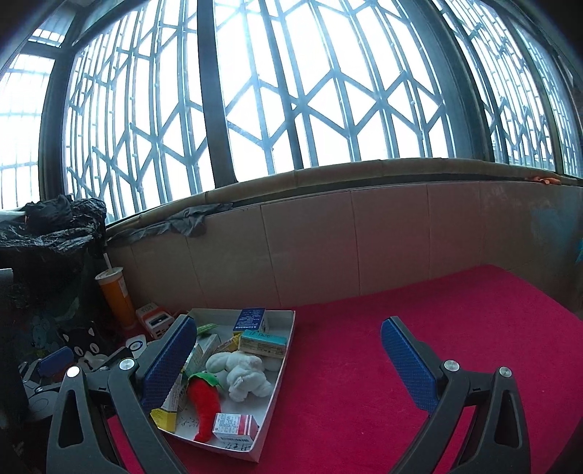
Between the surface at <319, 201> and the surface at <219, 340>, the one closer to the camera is the surface at <219, 340>.
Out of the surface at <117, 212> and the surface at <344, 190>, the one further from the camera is the surface at <117, 212>.
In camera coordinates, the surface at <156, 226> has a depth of 50.3 cm.
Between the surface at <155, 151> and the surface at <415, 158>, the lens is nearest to the surface at <415, 158>.
